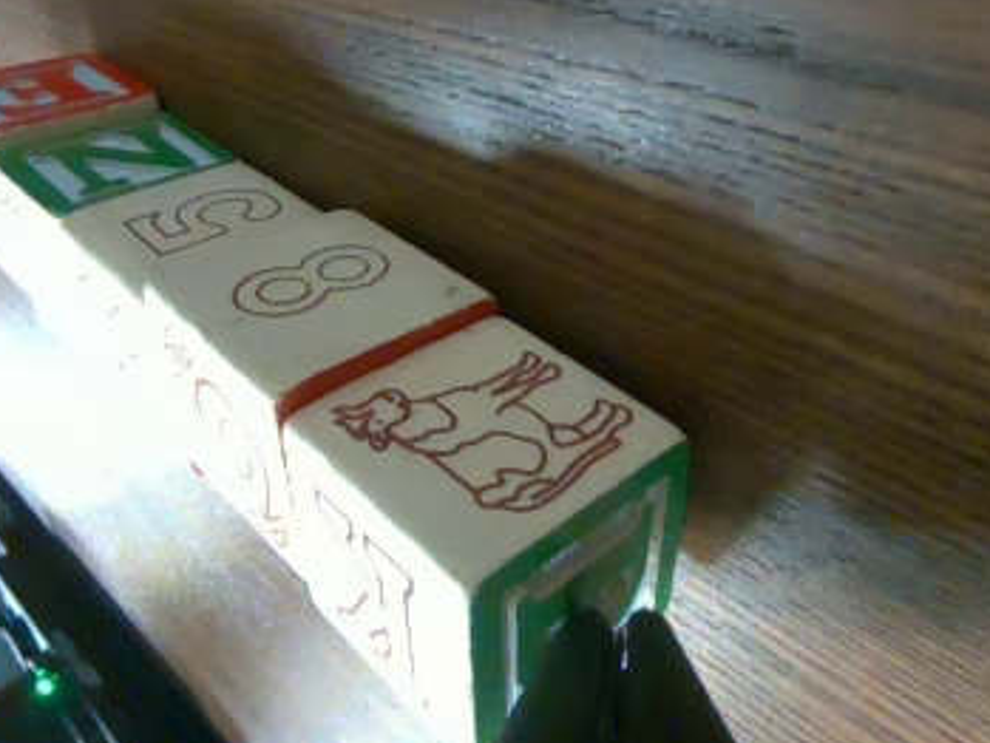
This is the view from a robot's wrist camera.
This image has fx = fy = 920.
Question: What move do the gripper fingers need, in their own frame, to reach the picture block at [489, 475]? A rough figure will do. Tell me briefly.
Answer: 1cm to the left, 2cm up and 0cm forward, relative to the hand.

